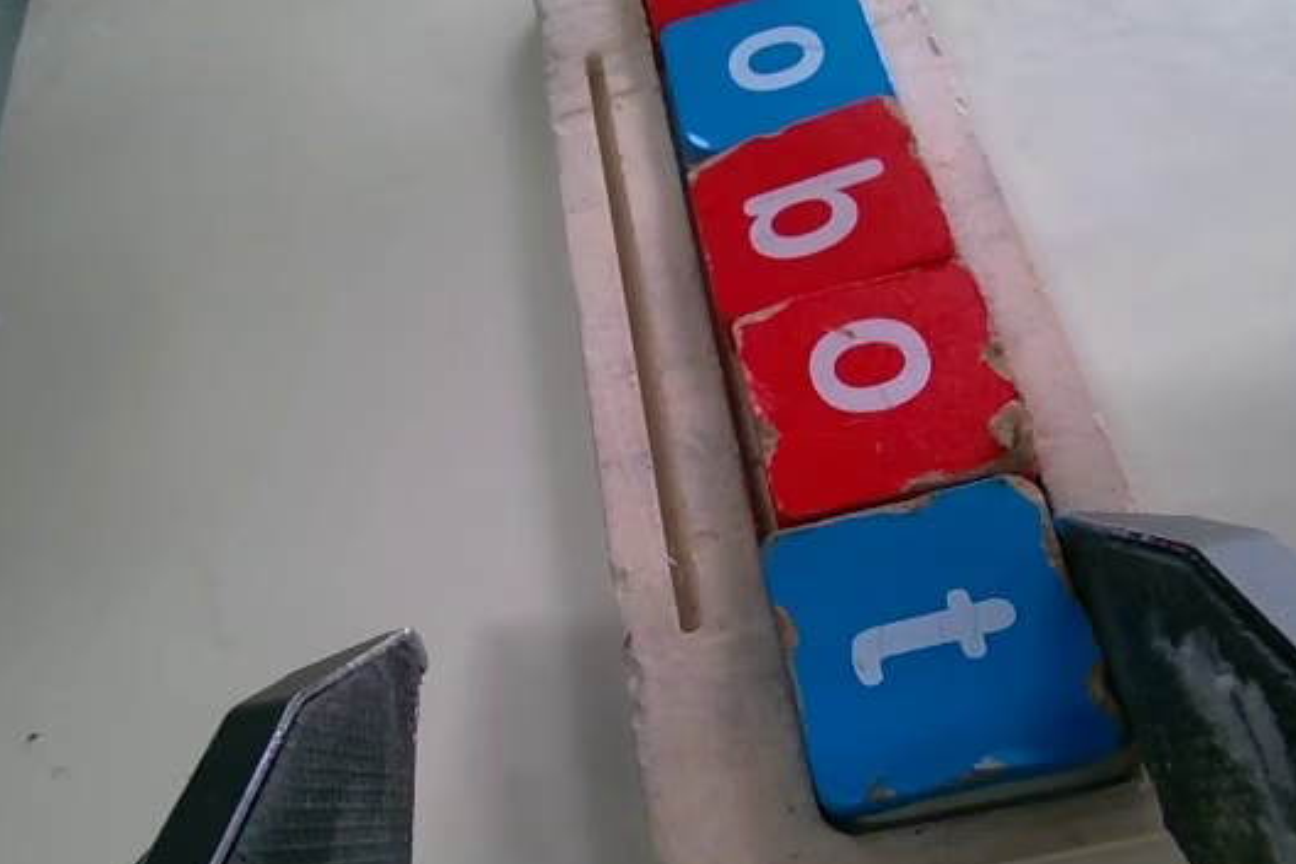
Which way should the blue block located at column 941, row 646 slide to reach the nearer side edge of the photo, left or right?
Right.
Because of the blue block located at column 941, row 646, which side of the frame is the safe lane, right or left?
Left.
